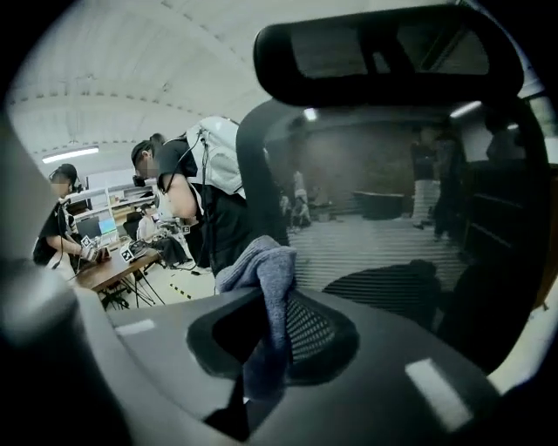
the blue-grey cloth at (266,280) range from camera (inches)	3.6
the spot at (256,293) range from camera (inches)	3.5
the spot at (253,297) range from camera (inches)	3.3
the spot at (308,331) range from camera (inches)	2.6
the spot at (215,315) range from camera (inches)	2.2
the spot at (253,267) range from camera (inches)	3.7
